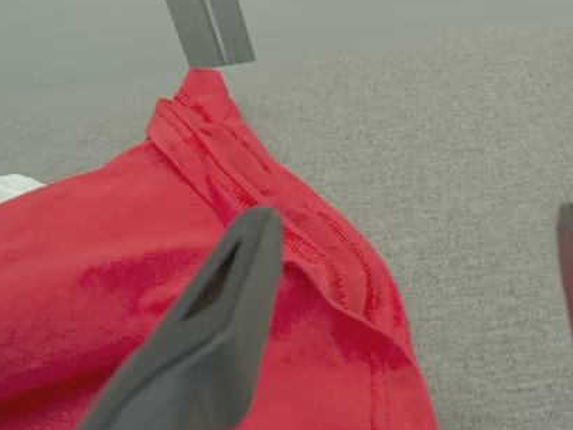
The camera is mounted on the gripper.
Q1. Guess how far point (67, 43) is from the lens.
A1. The depth is 80.9 cm.

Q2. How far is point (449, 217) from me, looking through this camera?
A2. Somewhere near 28.0 cm.

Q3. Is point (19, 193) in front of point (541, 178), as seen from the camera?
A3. no

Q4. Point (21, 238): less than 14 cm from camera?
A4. no

